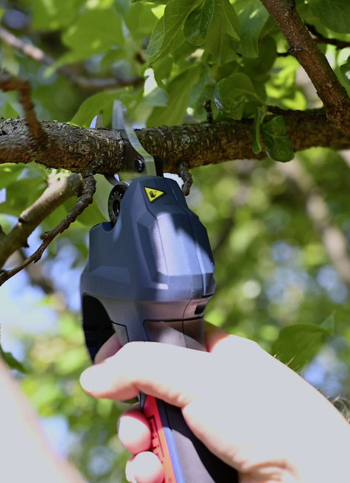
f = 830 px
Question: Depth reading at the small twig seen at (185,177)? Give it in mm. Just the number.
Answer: 540

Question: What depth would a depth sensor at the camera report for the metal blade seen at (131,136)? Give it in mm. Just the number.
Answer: 524

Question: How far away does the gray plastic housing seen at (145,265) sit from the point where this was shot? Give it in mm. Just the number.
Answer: 450

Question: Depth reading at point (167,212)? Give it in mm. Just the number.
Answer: 458

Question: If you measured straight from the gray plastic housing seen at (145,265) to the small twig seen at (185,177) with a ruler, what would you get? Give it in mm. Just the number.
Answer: 108

